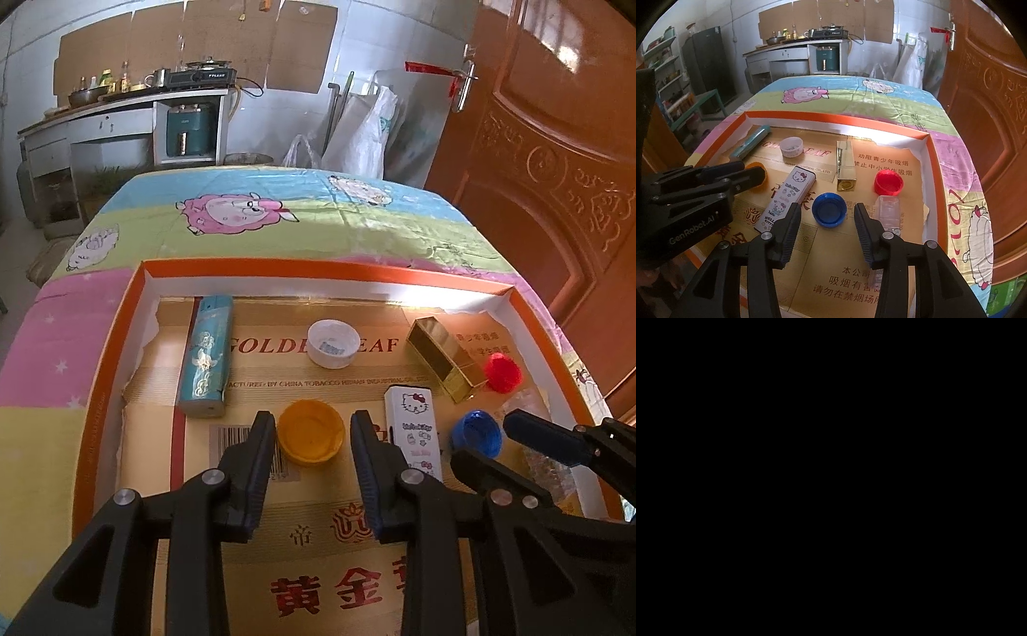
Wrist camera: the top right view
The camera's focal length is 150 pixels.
The blue cap located at [829, 210] and the gold box located at [845, 166]: which is further from the camera?
the gold box
The red cap located at [888, 182] and the shallow orange-rimmed tray located at [832, 117]: which is further from the camera?
the shallow orange-rimmed tray
Pixel [728, 100] and the Hello Kitty tin located at [787, 198]: which is further from the camera?
pixel [728, 100]
